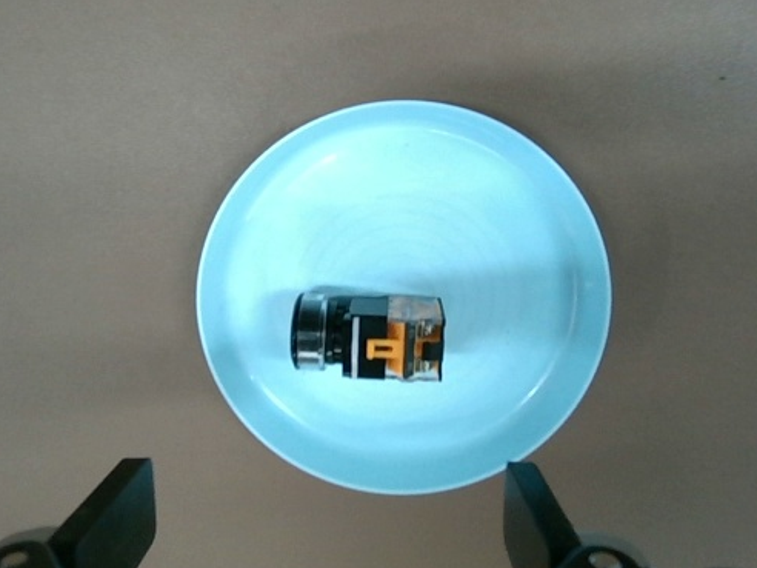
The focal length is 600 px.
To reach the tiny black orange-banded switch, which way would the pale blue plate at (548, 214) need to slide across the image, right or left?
Left

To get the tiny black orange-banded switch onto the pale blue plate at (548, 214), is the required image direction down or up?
Up

